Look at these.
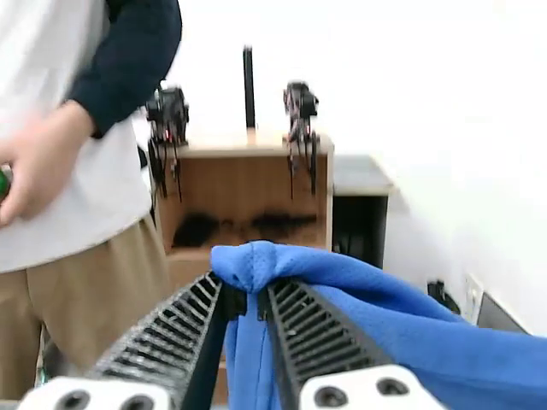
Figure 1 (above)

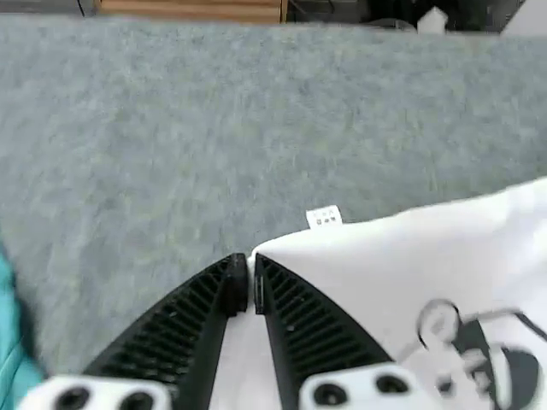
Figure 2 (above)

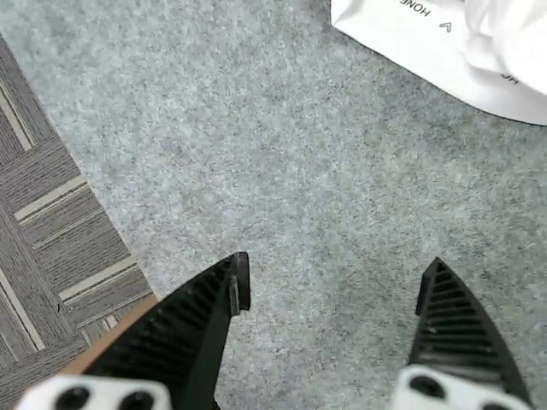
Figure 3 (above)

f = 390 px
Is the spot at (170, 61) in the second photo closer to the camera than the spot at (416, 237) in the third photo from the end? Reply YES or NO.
YES

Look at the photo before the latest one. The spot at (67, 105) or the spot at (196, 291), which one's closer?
spot at (196, 291)

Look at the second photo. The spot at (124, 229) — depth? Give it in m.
0.27

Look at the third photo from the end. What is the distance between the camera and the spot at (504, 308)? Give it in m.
1.14

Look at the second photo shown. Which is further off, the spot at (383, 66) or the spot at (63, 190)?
spot at (383, 66)

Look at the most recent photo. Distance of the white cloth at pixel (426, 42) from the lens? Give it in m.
0.17

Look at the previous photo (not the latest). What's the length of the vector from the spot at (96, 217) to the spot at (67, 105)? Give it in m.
0.10

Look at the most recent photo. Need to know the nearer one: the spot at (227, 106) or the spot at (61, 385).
spot at (61, 385)

